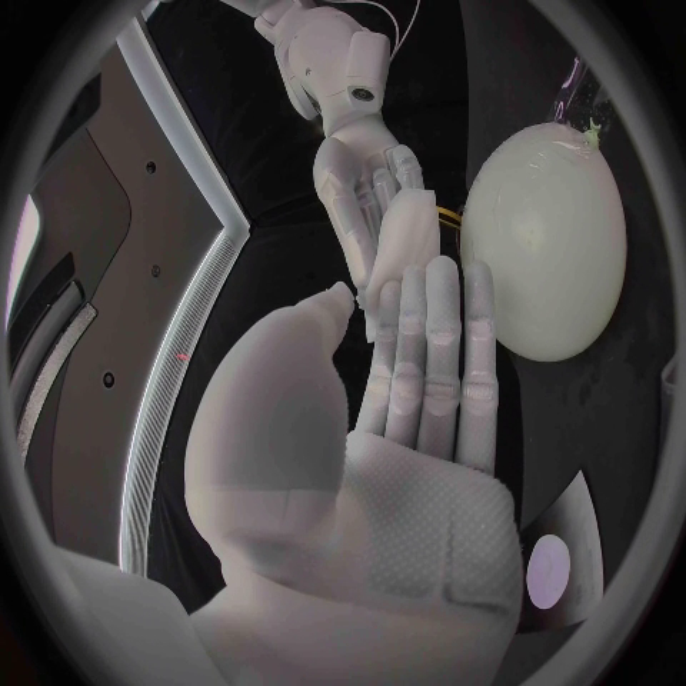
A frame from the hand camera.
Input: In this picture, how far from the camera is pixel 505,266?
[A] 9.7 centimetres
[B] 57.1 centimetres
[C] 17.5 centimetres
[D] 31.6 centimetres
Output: [A]
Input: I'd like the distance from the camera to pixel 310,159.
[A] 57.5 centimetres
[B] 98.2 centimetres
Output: [B]
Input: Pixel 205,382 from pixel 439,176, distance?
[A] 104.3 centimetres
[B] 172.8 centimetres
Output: [B]
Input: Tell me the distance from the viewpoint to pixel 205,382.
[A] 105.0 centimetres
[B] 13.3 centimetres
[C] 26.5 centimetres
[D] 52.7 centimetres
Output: [A]
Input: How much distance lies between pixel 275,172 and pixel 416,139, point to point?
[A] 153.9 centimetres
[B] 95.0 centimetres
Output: [B]
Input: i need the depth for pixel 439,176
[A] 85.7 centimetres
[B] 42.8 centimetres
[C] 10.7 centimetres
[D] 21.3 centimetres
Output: [A]
